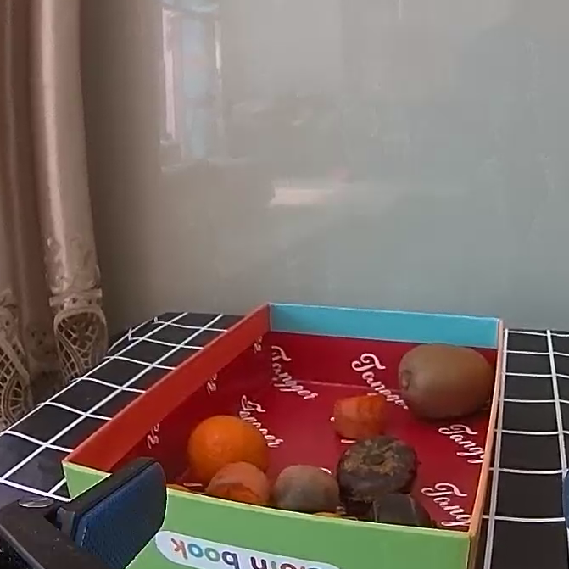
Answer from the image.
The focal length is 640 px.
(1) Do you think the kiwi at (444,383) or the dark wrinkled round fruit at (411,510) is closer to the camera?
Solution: The dark wrinkled round fruit.
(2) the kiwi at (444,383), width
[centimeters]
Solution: 6.0 centimeters.
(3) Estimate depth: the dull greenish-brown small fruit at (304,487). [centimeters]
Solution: 28.0 centimeters.
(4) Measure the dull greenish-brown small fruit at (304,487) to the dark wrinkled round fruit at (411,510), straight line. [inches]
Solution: 2.7 inches.
